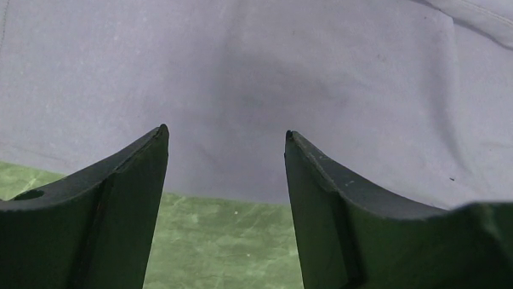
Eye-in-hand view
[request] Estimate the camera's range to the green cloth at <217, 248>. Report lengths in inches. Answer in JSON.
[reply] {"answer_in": 11.2}
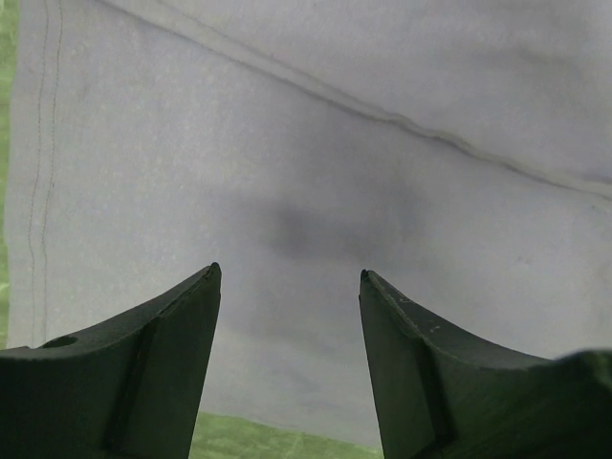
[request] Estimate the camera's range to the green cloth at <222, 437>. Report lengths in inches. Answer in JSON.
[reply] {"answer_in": 10.5}
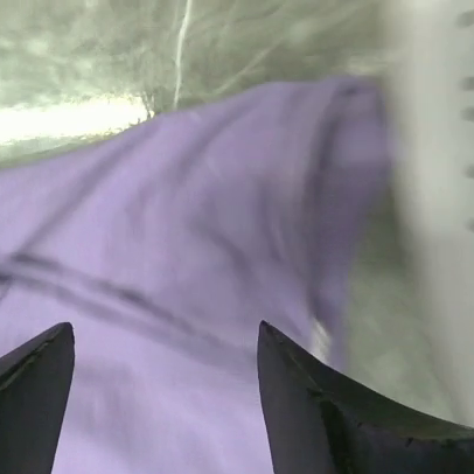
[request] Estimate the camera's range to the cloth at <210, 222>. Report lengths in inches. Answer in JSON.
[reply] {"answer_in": 7.7}
